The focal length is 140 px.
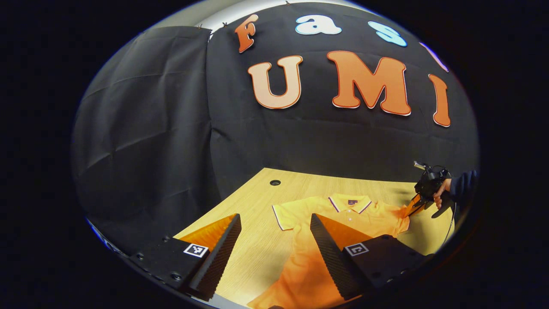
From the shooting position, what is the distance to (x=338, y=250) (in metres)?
0.07

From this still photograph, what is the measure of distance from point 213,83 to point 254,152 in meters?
0.59

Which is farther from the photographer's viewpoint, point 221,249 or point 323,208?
point 323,208

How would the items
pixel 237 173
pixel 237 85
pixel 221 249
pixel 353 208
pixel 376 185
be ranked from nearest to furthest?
pixel 221 249 → pixel 353 208 → pixel 376 185 → pixel 237 85 → pixel 237 173

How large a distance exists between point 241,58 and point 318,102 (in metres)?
0.55

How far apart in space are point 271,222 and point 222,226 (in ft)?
1.07

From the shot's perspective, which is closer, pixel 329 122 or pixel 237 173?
pixel 329 122

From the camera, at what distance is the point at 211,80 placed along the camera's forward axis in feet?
2.28

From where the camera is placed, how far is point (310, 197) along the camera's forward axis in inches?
20.11

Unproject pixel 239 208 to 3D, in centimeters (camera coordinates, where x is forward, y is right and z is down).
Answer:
(46.6, -12.9, 21.5)

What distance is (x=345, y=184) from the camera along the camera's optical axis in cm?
57.6

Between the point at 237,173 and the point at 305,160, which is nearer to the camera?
the point at 305,160

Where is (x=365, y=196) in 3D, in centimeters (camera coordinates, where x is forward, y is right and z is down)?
(44.7, 36.5, 17.7)

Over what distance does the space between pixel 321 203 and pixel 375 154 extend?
367 mm

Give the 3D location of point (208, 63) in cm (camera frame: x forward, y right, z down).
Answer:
(65.1, -45.9, -74.5)

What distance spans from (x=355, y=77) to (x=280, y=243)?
73.6cm

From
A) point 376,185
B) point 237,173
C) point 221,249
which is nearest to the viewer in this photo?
point 221,249

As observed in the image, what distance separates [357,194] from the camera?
486mm

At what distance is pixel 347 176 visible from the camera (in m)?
0.63

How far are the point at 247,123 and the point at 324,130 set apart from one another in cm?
43.2

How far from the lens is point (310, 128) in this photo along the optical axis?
631 millimetres

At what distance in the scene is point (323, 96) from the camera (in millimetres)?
533

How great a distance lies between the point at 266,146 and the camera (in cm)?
79.1
